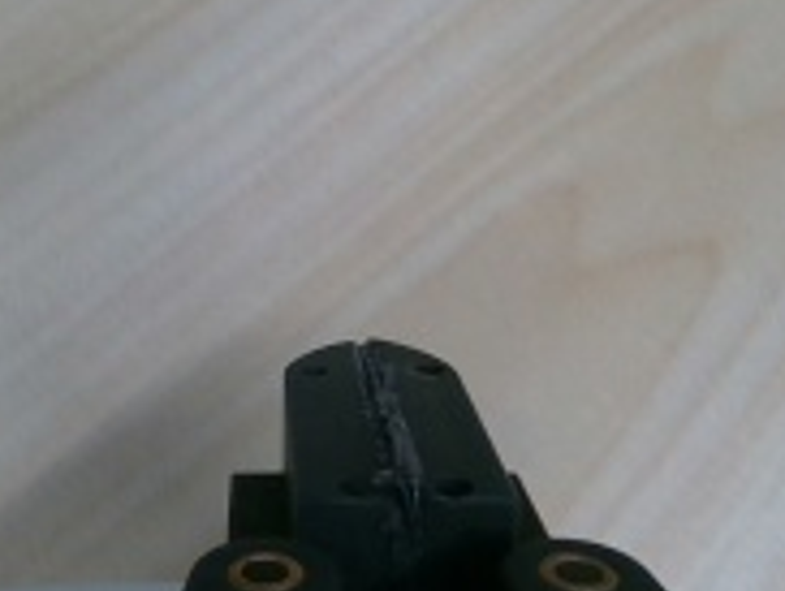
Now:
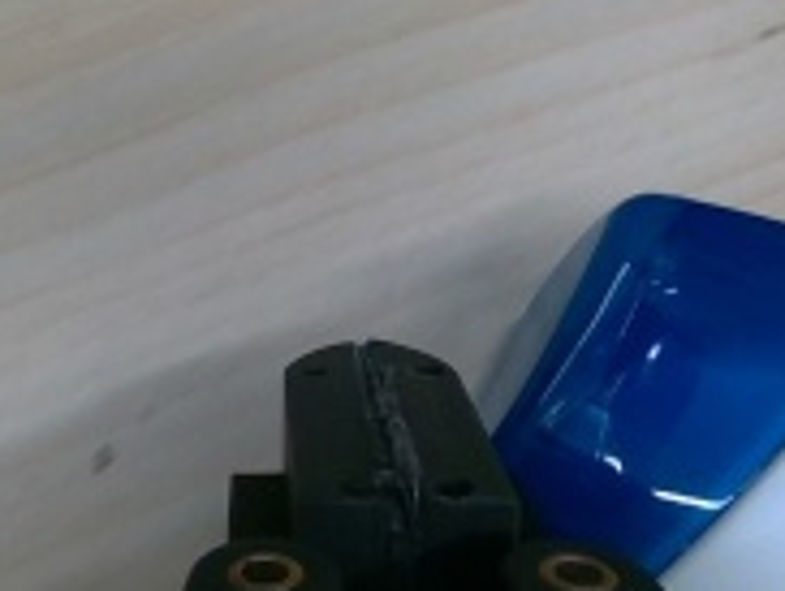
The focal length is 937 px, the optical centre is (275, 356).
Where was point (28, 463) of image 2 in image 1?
out of view
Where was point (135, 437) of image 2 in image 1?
out of view
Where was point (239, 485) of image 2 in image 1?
on the gripper
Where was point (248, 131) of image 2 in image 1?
out of view
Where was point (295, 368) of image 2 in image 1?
on the gripper
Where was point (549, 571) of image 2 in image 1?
on the gripper
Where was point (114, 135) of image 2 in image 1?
out of view
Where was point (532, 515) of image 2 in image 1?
on the gripper
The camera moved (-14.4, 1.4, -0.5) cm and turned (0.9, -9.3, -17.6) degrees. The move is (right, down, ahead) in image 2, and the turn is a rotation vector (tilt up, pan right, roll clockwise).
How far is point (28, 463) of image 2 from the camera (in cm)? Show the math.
In image 1: out of view, so can't triangulate
Depth by eye ≈ 12.1 cm
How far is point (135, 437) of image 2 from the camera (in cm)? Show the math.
In image 1: out of view, so can't triangulate
Depth by eye ≈ 12.2 cm
